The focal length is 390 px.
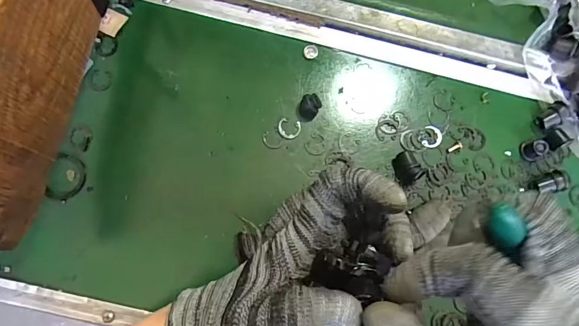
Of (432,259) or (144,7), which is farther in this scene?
(144,7)

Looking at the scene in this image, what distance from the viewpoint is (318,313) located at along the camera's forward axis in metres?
0.174

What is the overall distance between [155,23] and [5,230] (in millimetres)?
227

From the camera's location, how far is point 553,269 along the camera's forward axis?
152 millimetres

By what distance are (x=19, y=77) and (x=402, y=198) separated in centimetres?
21.2

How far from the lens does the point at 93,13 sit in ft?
0.851

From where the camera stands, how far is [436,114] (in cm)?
33.8

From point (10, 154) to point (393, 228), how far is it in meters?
0.217

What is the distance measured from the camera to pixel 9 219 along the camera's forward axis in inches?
8.87

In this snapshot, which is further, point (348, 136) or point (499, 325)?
point (348, 136)

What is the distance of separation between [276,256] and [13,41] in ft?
0.566

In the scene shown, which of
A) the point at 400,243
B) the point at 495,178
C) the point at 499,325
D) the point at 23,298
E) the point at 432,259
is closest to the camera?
the point at 499,325

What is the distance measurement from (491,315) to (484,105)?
0.242 m

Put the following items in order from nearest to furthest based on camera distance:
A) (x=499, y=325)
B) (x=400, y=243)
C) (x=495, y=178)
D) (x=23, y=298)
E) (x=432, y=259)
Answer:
(x=499, y=325) < (x=432, y=259) < (x=400, y=243) < (x=23, y=298) < (x=495, y=178)

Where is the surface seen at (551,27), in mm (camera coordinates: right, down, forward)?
(213, -110, 318)

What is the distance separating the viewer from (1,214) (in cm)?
21.8

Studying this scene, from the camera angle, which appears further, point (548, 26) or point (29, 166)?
point (548, 26)

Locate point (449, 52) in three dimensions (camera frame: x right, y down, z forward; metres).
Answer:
(0.138, -0.095, 0.337)

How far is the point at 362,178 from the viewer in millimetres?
215

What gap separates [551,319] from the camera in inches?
5.43

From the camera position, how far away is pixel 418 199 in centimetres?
32.8

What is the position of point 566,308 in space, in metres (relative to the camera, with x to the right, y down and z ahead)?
(0.100, 0.052, 0.141)

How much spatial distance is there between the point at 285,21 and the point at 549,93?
0.238 m
